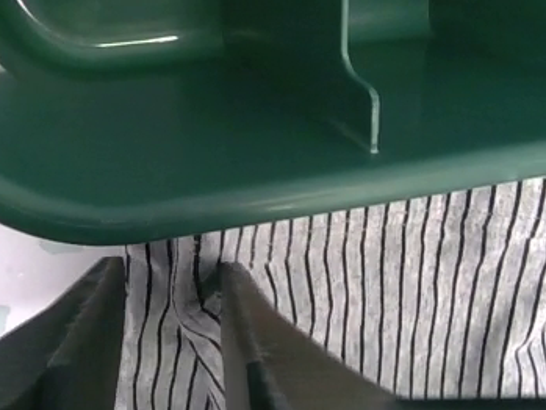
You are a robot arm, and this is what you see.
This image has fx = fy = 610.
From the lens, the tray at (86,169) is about 0.09 m away.
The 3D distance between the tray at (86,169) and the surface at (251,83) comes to 0.05 m.
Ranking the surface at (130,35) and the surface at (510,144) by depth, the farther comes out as the surface at (130,35).
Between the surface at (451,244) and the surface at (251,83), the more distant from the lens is the surface at (451,244).
